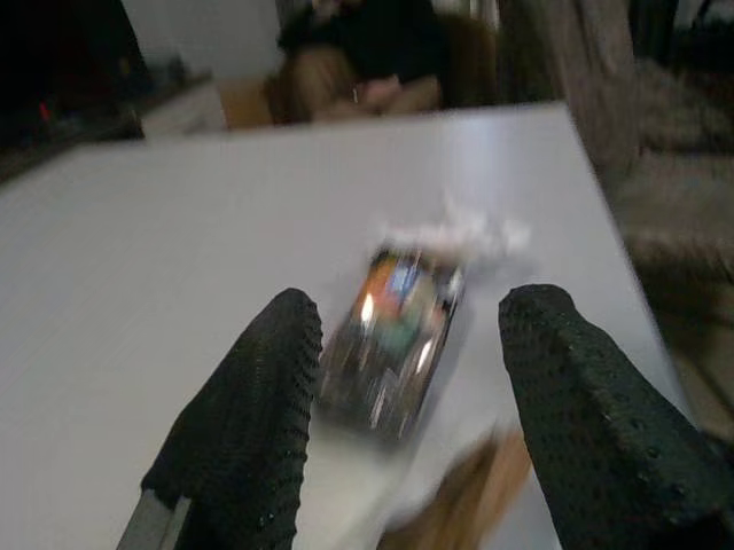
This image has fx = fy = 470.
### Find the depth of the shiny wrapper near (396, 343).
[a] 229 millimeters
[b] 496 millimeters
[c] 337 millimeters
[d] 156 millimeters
[a]

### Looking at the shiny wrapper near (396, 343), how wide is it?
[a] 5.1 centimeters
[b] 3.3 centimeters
[a]

